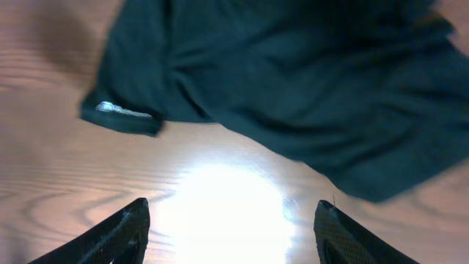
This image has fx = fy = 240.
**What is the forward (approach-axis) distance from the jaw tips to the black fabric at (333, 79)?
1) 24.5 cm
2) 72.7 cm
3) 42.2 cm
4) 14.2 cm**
1

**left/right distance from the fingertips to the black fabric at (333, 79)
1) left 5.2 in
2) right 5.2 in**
2

